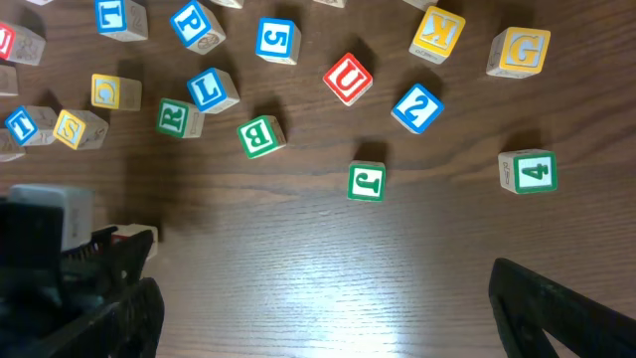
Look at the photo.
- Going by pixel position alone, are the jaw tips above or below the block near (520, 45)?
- Below
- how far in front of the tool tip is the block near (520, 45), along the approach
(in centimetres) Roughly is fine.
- 19cm
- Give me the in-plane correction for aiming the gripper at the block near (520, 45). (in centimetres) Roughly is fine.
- Right by 15cm, then up by 6cm
